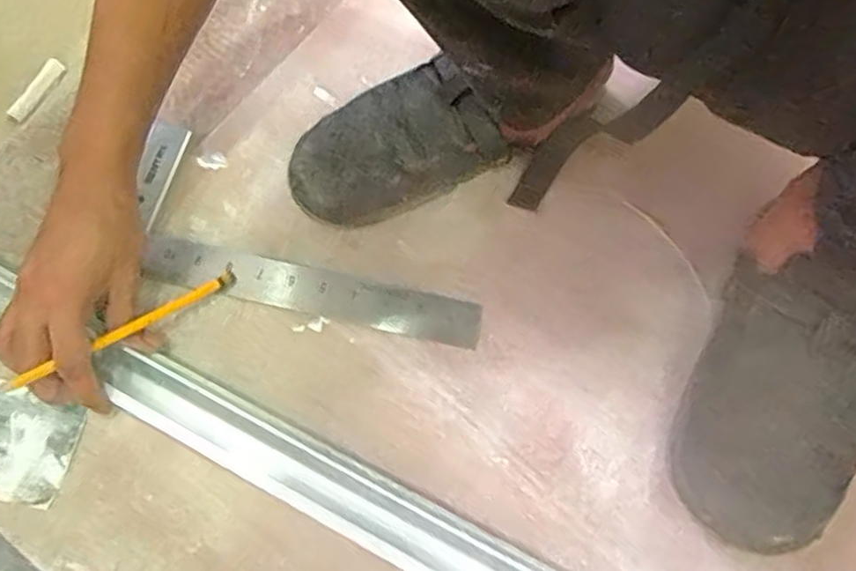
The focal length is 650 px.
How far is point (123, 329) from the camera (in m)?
0.453
